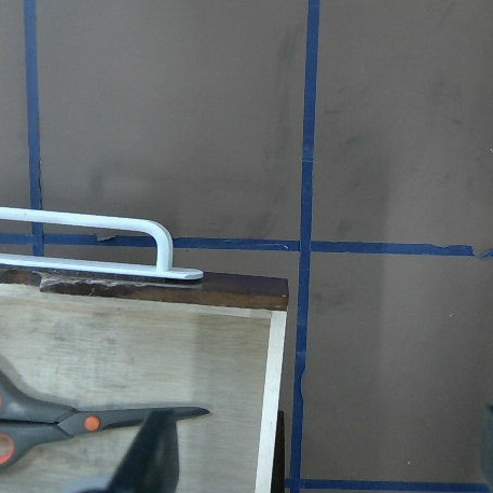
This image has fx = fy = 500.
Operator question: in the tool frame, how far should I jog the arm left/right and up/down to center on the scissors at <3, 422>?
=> left by 21.1 cm, down by 9.0 cm
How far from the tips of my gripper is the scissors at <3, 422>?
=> 29.2 cm
